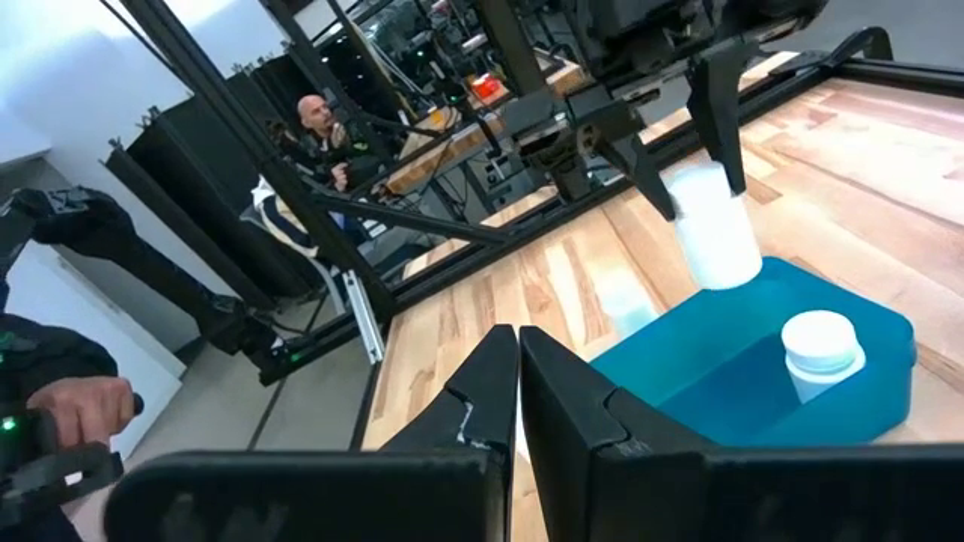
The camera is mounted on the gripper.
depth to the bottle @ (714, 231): 28.3 cm
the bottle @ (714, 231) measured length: 7.7 cm
